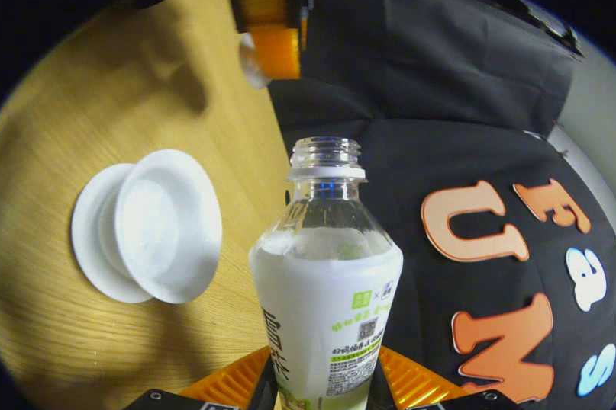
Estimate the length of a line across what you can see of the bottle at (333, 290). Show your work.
Real size ≈ 5.1 cm
Endpoints: (261, 306), (400, 276)
Size in the image = √((400 - 261)² + (306 - 276)²) = 142 px
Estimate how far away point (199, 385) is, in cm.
8.3
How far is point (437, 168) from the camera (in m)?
0.728
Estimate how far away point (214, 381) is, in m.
0.090
